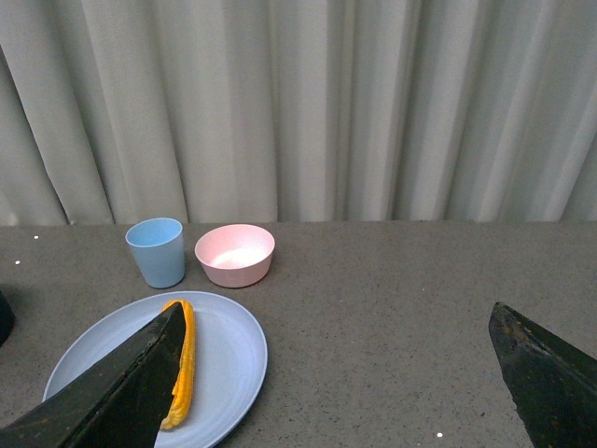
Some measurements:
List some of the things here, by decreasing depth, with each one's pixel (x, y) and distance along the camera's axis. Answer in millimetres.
pink bowl: [234, 255]; 602 mm
gray curtain: [124, 111]; 576 mm
blue cup: [156, 245]; 491 mm
black object: [6, 315]; 469 mm
white plate: [231, 357]; 420 mm

